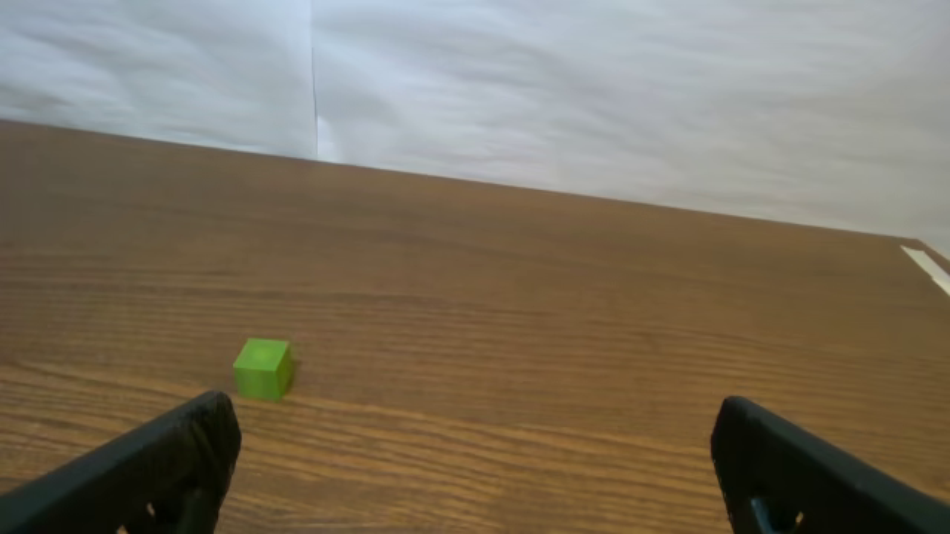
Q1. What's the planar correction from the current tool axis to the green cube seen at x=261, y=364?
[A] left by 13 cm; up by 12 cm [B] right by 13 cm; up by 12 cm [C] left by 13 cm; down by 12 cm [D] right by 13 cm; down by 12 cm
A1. [C] left by 13 cm; down by 12 cm

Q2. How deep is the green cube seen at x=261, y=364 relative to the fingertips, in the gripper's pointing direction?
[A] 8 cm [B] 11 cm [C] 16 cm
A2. [C] 16 cm

